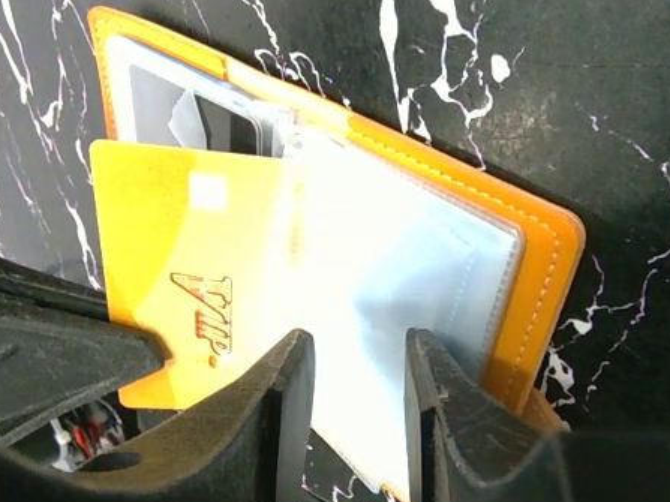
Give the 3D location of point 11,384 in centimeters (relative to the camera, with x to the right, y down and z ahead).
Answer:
(-8.3, 3.5, 17.3)

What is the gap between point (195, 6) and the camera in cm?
17.4

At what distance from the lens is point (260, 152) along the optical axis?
0.160 m

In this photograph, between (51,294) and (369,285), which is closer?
(369,285)

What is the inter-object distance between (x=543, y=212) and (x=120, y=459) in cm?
8.1

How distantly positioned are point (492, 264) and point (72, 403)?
0.121 meters

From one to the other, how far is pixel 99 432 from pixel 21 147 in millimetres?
168

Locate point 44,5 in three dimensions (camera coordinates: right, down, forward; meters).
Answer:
(-0.101, -0.086, 0.236)

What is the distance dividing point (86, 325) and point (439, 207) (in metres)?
0.098

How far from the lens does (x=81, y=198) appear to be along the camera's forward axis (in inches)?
10.89

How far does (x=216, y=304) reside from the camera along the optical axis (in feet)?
0.569

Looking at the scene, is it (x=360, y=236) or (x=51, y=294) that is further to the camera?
(x=51, y=294)

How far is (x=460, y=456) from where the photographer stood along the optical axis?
0.073m

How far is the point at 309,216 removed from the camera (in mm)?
157

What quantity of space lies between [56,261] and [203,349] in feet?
0.593

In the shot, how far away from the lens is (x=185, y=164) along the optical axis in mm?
154

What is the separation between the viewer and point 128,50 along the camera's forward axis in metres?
0.184

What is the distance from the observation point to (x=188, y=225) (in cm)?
16.2

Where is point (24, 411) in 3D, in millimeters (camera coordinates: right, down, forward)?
(-82, 43, 178)

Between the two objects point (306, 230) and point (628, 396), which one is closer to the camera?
point (628, 396)

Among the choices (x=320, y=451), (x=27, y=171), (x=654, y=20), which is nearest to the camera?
(x=654, y=20)

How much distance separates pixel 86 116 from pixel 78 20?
3.5 cm

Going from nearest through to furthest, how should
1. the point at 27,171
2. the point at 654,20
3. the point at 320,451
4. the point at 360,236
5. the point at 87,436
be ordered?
the point at 654,20
the point at 360,236
the point at 320,451
the point at 27,171
the point at 87,436
